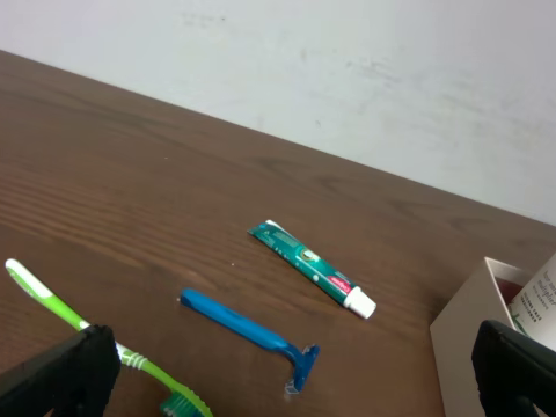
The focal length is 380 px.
### Judging from the image, how far is the toothbrush @ 60,308 from the razor @ 249,330?
a: 0.134 metres
b: 0.032 metres
c: 0.066 metres
d: 0.272 metres
a

### In terms of depth, which comes first from the camera: the point at 278,209 or the razor @ 249,330?
a: the point at 278,209
b: the razor @ 249,330
b

### How far is the point at 409,266 from where the picture was taken?
a: 0.426 metres
b: 0.771 metres
a

### Would you say the toothbrush @ 60,308 sits under 0.39 metres away from the camera?
a: Yes
b: No
a

### Give the depth of the point at 162,270 relative to the camera.
a: 1.383 metres
b: 0.323 metres
c: 0.668 metres
b

### camera distance: the point at 211,180 less than the point at 24,53?
a: Yes
b: No
a

### Find the depth of the point at 194,277.
a: 0.162 metres
b: 0.040 metres
c: 0.080 metres
d: 0.326 metres
d

### Could you work out the distance between the point at 211,180 and the point at 162,270?
a: 0.026 metres
b: 0.088 metres
c: 0.161 metres
d: 0.048 metres
c

